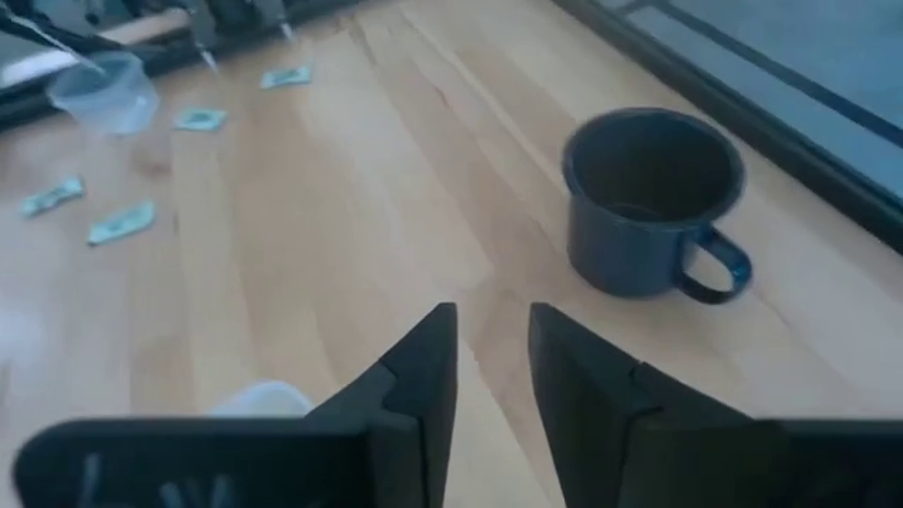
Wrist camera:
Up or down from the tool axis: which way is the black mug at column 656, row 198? down
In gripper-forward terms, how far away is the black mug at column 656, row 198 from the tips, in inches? 9.2 inches
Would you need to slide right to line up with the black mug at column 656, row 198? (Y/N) Y
